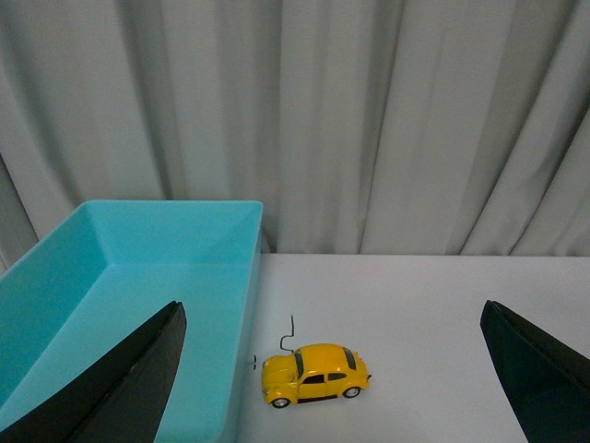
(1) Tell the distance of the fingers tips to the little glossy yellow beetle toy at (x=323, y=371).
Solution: 264 mm
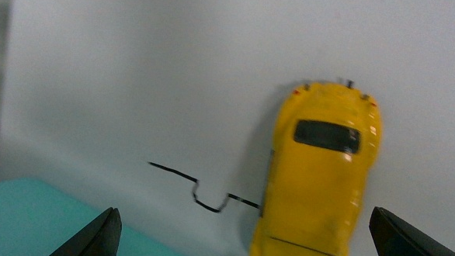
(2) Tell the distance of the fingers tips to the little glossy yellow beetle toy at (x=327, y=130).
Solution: 55 mm
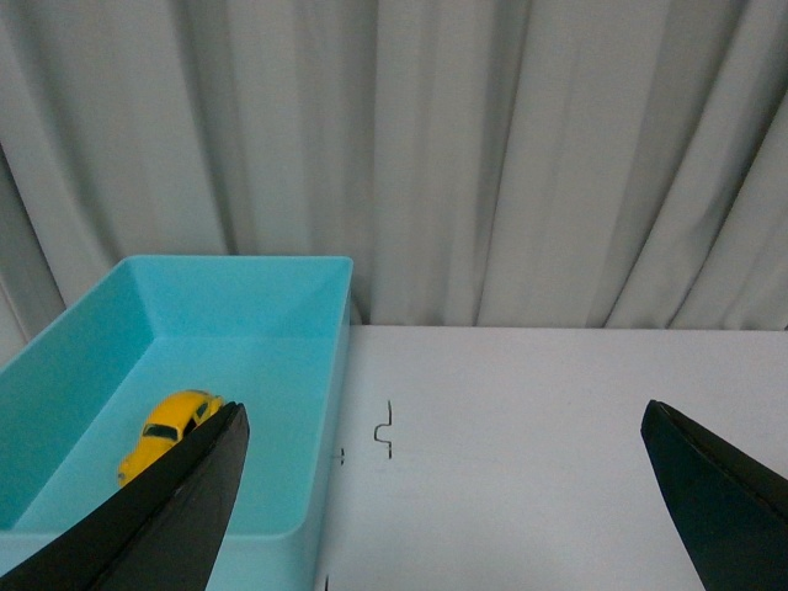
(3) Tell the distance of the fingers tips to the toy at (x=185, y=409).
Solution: 342 mm
